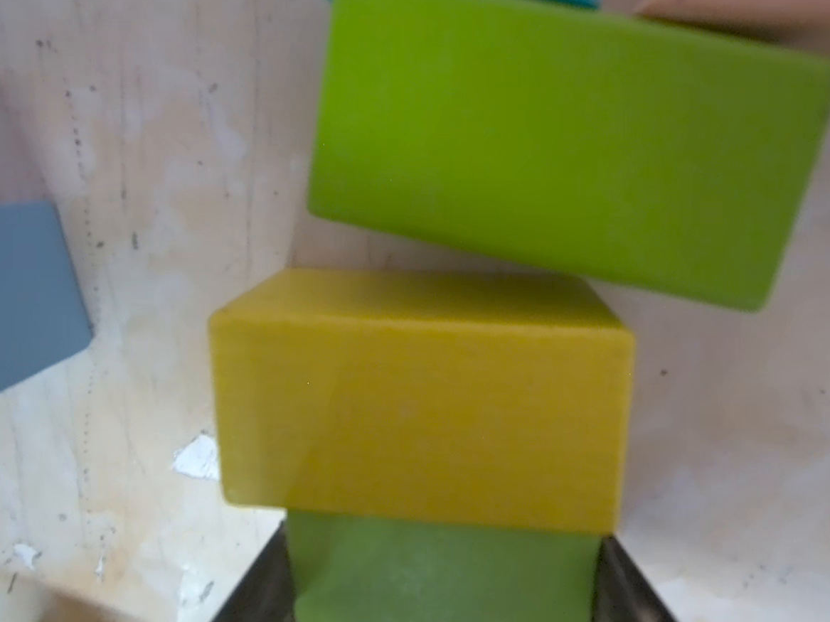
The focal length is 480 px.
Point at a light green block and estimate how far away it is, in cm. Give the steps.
Pixel: (442, 581)
Edges: (292, 568), (592, 593)
Size in the image = √((592 - 292)² + (593 - 568)²) = 301 px
Actual size ≈ 4.8 cm
Distance from the camera = focal length · actual size / size in the image = 480 · 4.8 / 301 = 7.7 cm
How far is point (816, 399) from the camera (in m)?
0.093
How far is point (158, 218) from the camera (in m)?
0.097
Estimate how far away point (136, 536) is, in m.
0.113
